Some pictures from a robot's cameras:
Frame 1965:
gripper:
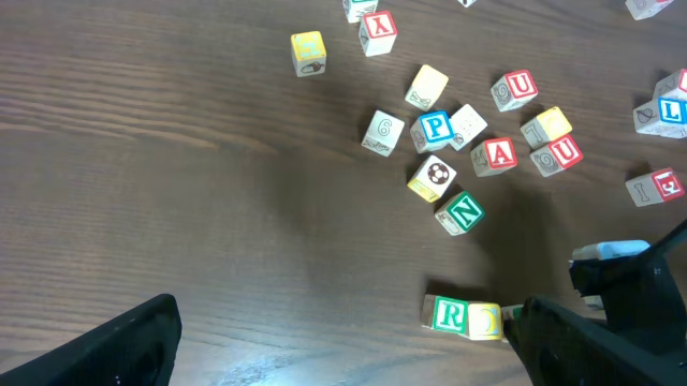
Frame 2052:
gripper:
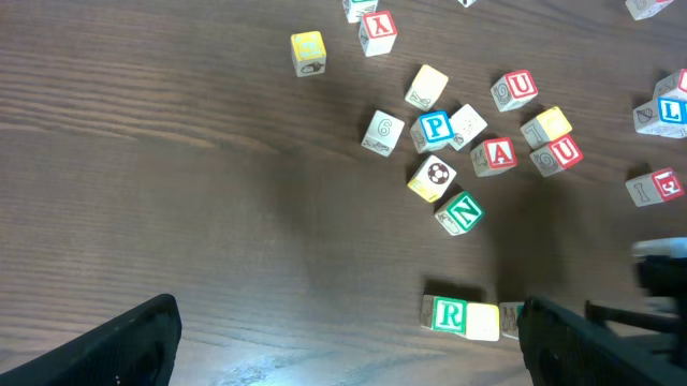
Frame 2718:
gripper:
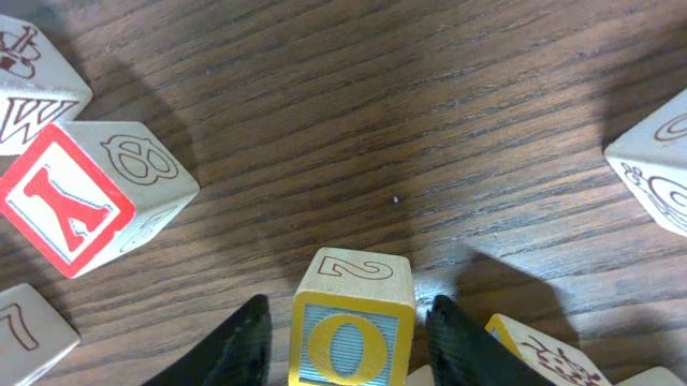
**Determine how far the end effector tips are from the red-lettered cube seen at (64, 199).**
76 millimetres

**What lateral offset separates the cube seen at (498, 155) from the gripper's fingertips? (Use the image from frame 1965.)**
Right: 149 millimetres

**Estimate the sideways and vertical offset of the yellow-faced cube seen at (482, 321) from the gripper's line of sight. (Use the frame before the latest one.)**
Right: 119 millimetres, down: 160 millimetres

